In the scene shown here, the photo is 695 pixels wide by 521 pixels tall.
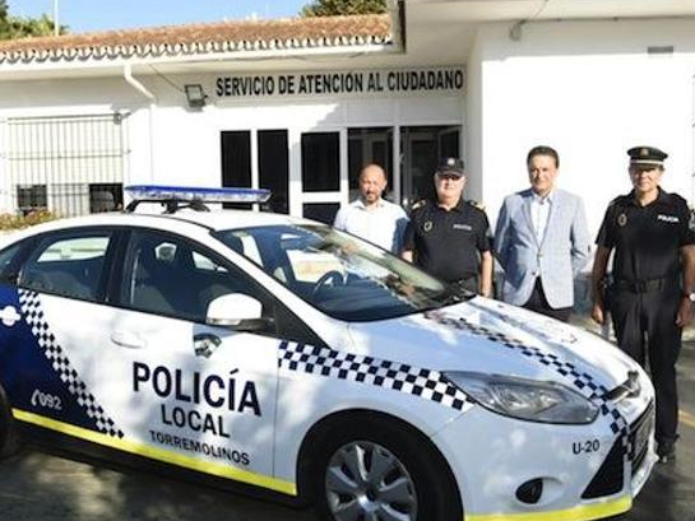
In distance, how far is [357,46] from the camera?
11298 mm

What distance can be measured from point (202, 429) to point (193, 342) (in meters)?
0.39

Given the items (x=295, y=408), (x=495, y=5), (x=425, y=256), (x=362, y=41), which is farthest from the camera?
(x=362, y=41)

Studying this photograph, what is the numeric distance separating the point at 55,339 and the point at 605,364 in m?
2.63

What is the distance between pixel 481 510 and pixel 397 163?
927 centimetres

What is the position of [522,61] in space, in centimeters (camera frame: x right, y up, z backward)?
(192, 219, -1010)

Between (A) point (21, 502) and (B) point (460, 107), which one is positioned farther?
(B) point (460, 107)

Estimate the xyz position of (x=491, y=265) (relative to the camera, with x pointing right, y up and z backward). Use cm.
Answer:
(90, -3, -573)

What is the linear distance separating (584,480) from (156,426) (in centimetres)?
192

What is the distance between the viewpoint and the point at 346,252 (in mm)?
4802

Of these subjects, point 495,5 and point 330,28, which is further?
point 330,28

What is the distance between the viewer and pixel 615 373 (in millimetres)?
3854

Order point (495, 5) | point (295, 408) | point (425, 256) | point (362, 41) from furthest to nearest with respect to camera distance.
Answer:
point (362, 41)
point (495, 5)
point (425, 256)
point (295, 408)

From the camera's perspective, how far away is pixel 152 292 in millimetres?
4363

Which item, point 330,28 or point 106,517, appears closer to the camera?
point 106,517

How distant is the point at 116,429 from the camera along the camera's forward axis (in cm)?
432

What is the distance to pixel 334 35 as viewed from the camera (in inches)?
461

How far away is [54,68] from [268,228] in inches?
329

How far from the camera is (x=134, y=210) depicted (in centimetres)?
519

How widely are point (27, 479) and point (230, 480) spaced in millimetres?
1410

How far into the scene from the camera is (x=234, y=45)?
1149 centimetres

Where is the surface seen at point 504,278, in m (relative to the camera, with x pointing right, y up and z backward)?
(0.98, -0.11, -5.72)

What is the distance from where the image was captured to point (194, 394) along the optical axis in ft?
13.2
